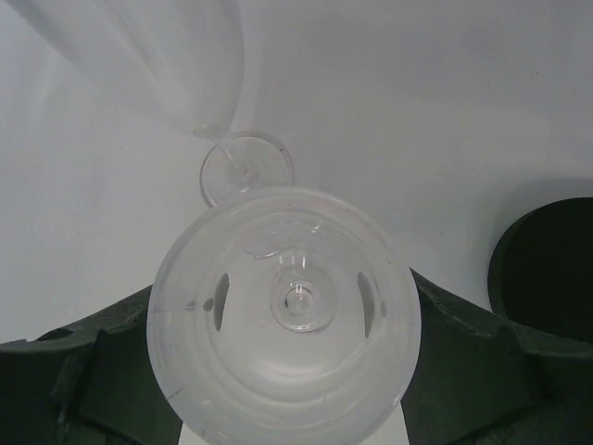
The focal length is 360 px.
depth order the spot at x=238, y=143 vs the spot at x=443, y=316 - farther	the spot at x=238, y=143
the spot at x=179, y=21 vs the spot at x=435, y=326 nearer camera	the spot at x=435, y=326
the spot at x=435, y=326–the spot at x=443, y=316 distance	0.4 centimetres
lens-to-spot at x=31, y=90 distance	29.2 centimetres
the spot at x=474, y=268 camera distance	25.2 centimetres
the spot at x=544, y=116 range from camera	27.1 centimetres
